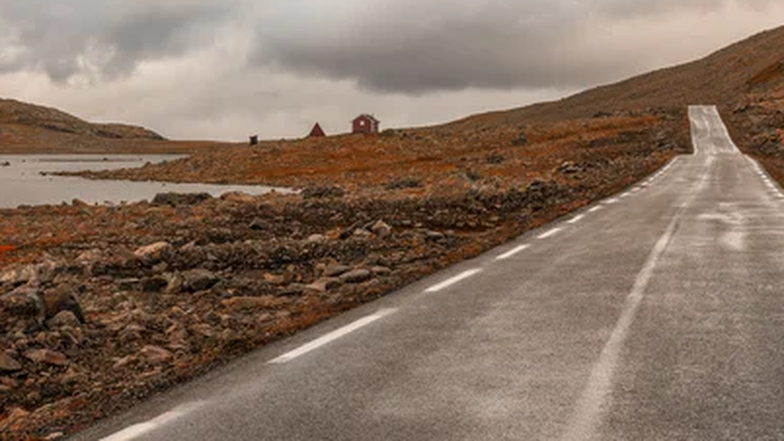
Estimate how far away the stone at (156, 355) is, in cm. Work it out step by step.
Opposite edges: (139, 352), (173, 357)
True size: about 34.2 cm
Size in the image = sqrt((173 - 139)^2 + (357 - 352)^2) = 34 px
Focal length: about 800 px
Depth = focal length * true size / size in the image = 800 * 34.2 / 34 = 804.7 cm
